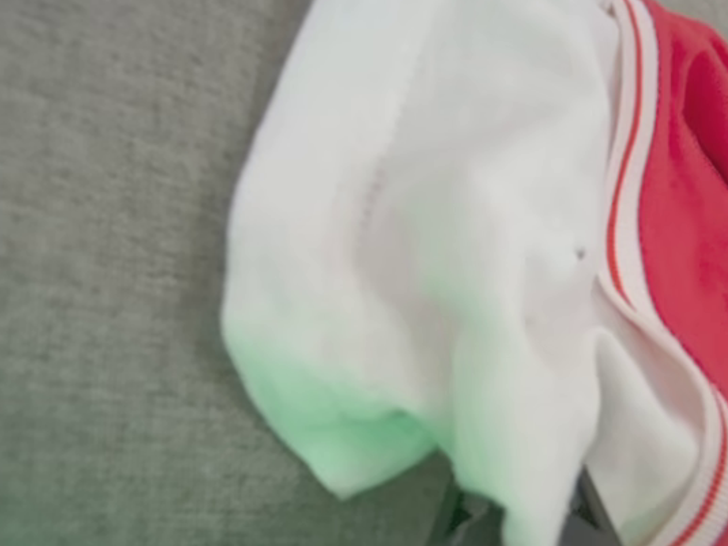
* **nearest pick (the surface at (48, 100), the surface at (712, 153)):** the surface at (48, 100)
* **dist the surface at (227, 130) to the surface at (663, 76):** 127 millimeters
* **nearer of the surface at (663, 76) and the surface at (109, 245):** the surface at (109, 245)
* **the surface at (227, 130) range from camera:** 117 millimeters
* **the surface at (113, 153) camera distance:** 108 millimeters
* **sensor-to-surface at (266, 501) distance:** 104 millimeters
